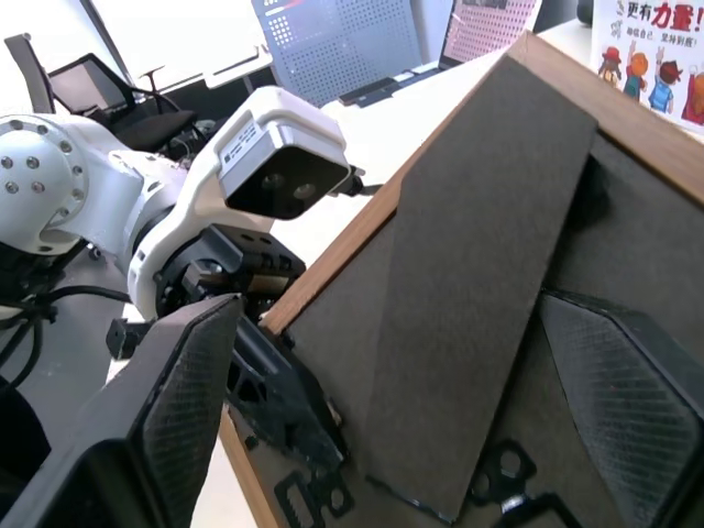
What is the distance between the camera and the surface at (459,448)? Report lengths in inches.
4.3 in

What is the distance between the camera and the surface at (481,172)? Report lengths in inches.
4.3 in

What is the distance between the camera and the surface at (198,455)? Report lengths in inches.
2.9 in

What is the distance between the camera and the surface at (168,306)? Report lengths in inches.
7.1 in

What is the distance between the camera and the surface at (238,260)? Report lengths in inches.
6.5 in

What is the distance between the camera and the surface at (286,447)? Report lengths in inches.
5.4 in

